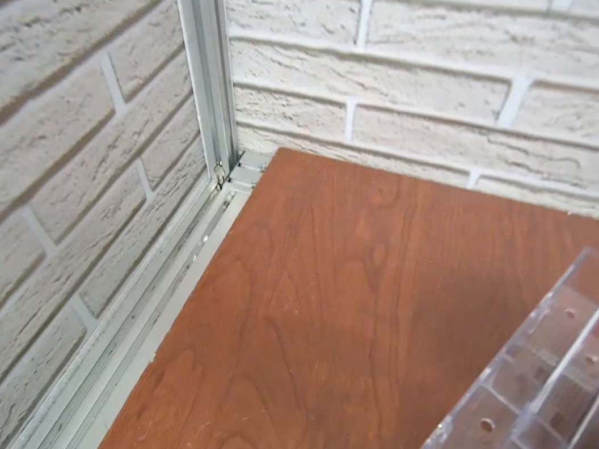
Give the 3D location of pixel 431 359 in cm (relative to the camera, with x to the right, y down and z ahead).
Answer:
(10.2, 9.9, 29.3)

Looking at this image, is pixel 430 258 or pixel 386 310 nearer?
pixel 386 310

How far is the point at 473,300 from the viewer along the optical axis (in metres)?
0.332

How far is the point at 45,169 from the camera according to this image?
0.261 metres

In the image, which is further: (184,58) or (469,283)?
(184,58)

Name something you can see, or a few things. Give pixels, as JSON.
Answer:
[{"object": "clear acrylic tray", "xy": [573, 385]}]

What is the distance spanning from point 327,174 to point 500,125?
17.5 centimetres

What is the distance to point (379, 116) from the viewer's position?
1.400 feet

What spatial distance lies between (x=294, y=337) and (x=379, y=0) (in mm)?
284

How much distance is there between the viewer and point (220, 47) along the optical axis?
1.361 feet

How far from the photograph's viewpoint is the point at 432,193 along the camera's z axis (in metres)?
0.427

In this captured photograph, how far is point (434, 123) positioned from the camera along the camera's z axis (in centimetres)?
41.3

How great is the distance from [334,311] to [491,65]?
9.80 inches

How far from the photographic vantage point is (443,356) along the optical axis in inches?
11.63

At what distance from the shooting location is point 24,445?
10.73 inches

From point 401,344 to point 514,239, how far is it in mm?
170

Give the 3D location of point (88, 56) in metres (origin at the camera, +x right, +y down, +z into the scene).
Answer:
(-0.152, -0.112, 0.281)

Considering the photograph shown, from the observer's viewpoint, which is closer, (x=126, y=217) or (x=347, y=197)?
(x=126, y=217)
